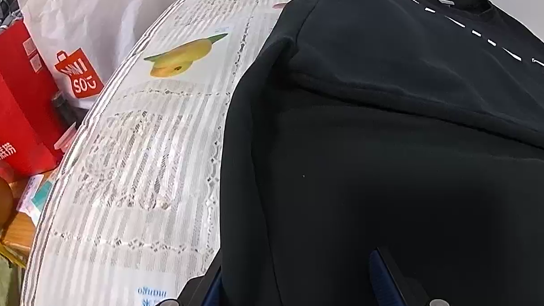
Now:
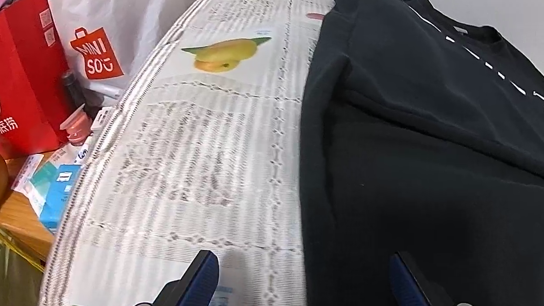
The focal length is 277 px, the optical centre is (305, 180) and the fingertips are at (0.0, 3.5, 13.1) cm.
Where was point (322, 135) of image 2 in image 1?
[252, 124]
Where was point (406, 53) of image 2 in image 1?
[372, 28]
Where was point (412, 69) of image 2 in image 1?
[377, 43]
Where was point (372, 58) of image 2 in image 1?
[330, 38]
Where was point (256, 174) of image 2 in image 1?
[197, 174]
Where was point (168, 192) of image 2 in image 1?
[116, 199]
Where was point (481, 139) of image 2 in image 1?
[465, 111]
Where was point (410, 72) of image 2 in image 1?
[374, 46]
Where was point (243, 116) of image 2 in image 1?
[191, 117]
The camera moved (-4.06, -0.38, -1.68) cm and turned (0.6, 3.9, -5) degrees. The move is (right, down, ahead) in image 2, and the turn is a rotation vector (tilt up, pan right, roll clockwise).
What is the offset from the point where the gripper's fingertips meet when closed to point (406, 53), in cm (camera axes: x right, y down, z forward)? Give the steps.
In image 1: (372, 28)
Lens distortion: too large to triangulate
Depth by eye ~ 23.0 cm
Right of the camera ~ 9.6 cm
Down from the camera ~ -12.0 cm
Offset = (right, down, depth) - fingertips = (9.6, -12.0, 23.0) - (0.0, 3.5, 13.1) = (9.6, -15.5, 9.9) cm
Would the fingertips close on that exact spot? no
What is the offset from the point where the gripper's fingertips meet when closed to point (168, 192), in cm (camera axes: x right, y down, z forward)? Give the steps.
In image 1: (116, 199)
Lens distortion: too large to triangulate
Depth by eye ~ 14.0 cm
Right of the camera ~ -7.6 cm
Down from the camera ~ 0.6 cm
Offset = (right, down, depth) - fingertips = (-7.6, 0.6, 14.0) - (0.0, 3.5, 13.1) = (-7.6, -2.9, 0.9) cm
Would the fingertips close on that exact spot? no
